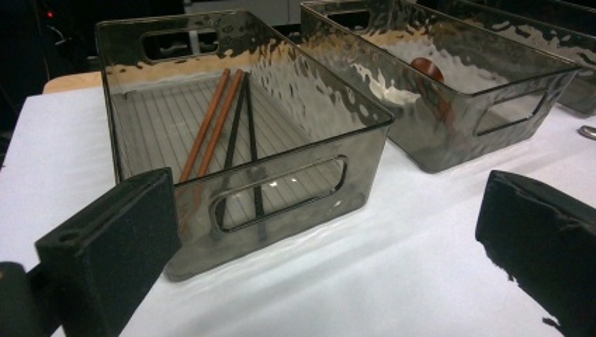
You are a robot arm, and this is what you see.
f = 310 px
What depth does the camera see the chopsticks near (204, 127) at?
29.2cm
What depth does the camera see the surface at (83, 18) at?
151.1cm
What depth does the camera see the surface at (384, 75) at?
27.8cm
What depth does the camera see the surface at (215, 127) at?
29.7cm
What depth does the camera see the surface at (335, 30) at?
32.7cm
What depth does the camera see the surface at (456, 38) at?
36.7cm
